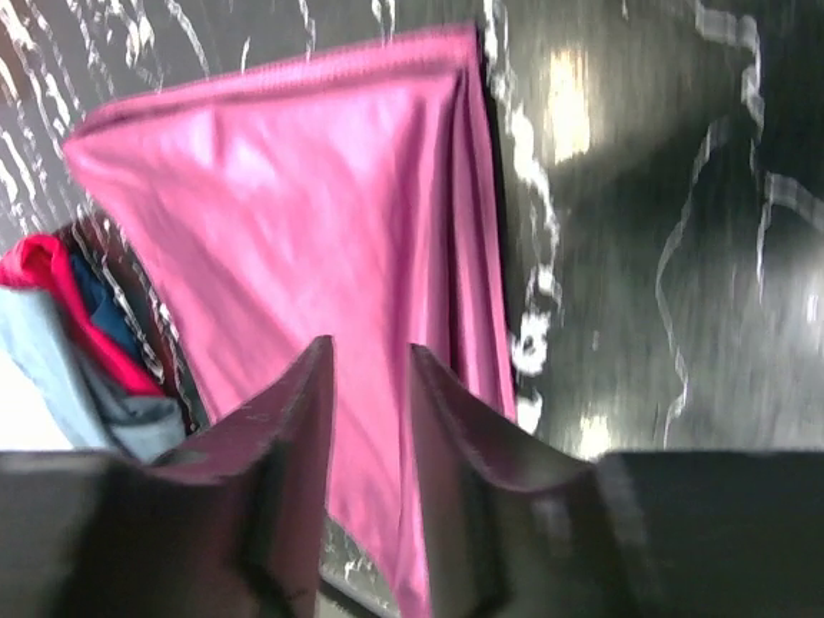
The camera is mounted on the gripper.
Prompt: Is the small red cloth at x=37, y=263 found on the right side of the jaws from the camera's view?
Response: No

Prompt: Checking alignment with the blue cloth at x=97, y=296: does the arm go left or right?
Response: Left

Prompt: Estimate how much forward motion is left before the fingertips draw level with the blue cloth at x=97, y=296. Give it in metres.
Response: 0.190 meters

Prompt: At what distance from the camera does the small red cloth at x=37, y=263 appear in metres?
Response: 0.426 meters

